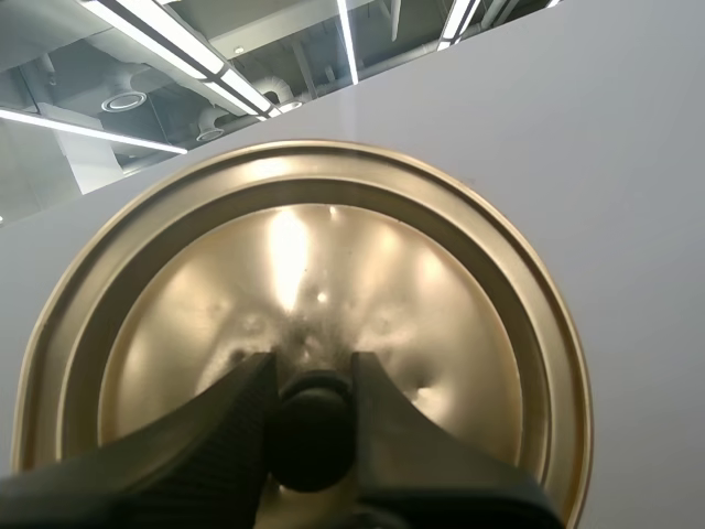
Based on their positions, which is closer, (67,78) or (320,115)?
(320,115)

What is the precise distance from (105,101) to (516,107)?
201.2 centimetres

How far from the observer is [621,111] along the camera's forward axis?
0.347 metres

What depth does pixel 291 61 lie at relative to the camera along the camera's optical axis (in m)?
1.913

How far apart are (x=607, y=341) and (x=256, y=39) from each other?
5.831 feet

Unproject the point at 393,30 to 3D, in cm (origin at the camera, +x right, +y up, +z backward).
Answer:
(17.2, 109.5, -205.0)

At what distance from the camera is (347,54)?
1.980m

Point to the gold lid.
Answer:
[318,277]

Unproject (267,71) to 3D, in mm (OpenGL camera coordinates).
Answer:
(-404, 836, -1908)

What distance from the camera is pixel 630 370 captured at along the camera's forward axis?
0.301m

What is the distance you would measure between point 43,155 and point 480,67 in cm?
200.8

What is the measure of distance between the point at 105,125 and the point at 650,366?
220.7 cm

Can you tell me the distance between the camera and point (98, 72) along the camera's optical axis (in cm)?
174.2

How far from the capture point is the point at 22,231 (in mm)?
333

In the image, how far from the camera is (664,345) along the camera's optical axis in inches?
11.99

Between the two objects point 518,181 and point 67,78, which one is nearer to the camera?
point 518,181

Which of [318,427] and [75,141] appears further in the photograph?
[75,141]

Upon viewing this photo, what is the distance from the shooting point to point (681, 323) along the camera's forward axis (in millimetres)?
307
